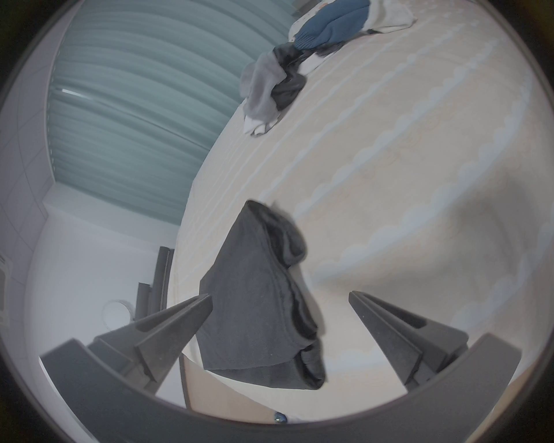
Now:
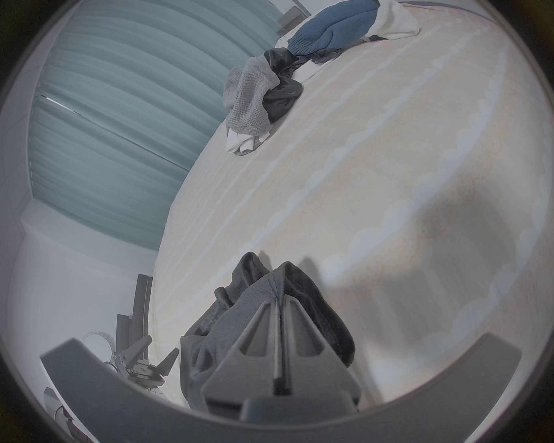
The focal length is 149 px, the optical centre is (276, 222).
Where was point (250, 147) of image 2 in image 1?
[262, 131]
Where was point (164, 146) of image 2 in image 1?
[185, 127]
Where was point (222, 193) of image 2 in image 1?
[240, 167]
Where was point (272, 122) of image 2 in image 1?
[279, 110]
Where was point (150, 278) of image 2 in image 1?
[171, 250]
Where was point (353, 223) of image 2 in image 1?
[316, 181]
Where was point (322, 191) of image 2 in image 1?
[302, 162]
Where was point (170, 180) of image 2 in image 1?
[192, 158]
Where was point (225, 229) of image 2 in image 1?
[241, 193]
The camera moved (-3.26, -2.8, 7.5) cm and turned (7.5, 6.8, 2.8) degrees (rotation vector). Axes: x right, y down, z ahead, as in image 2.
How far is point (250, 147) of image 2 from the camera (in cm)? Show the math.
Same point in image 1: (262, 131)
Lens distortion: too large to triangulate
Estimated depth ≈ 26.4 cm
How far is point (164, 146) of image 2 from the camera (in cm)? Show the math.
Same point in image 1: (185, 127)
Lens distortion: too large to triangulate
Estimated depth ≈ 111.3 cm
